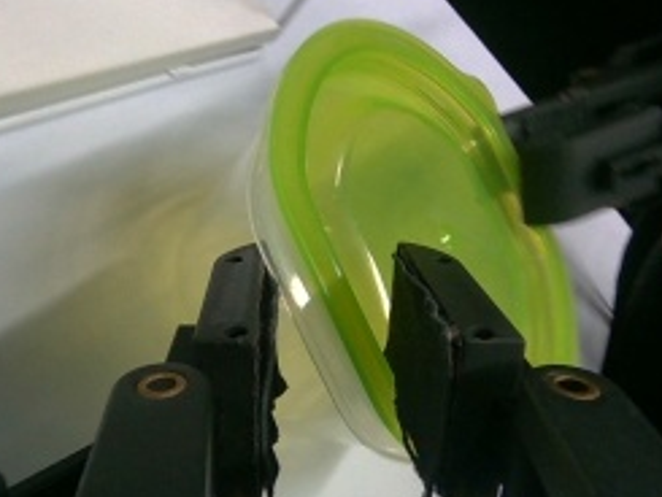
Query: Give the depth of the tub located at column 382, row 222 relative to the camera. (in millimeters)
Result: 158 mm
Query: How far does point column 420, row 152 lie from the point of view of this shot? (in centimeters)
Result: 16.7 cm
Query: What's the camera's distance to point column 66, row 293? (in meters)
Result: 0.137 m
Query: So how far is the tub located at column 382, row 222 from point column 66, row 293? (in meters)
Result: 0.082 m
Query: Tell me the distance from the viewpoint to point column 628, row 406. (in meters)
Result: 0.070 m
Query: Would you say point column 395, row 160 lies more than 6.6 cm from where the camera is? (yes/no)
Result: yes
